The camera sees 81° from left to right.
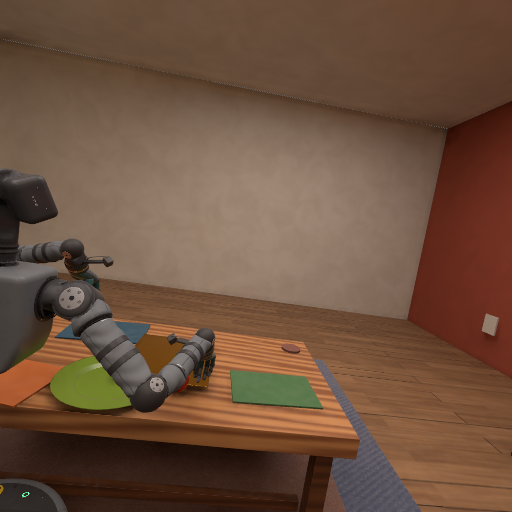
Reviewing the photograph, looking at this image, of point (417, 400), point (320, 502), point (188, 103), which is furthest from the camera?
point (188, 103)

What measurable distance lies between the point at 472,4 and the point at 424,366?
3.07 m

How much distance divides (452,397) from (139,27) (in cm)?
463.2

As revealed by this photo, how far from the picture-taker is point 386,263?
4677 millimetres

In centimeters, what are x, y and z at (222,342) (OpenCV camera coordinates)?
(-17.2, 44.3, 153.3)

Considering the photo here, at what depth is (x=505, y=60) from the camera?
2812 mm

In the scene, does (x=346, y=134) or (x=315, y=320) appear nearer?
(x=315, y=320)

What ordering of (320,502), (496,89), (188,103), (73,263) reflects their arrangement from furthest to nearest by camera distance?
(188,103) → (496,89) → (320,502) → (73,263)

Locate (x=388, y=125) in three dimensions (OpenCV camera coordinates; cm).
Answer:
(196.7, -193.8, 444.2)

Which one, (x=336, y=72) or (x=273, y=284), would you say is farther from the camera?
(x=273, y=284)

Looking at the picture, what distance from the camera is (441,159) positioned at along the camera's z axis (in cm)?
455.5

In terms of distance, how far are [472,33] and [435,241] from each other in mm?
2641

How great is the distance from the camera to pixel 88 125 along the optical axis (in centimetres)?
413.5

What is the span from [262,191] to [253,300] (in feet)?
5.34

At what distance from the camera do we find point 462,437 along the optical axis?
1.88 meters

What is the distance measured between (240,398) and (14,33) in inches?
204.03

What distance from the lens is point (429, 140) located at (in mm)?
4513

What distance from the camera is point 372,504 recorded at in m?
1.28

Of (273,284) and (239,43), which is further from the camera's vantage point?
(273,284)

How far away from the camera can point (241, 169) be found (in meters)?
4.35

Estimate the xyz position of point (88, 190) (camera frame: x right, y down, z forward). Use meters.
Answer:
(-2.368, -0.926, 4.229)

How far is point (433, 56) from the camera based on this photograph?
9.573ft

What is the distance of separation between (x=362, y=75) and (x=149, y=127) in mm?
2836
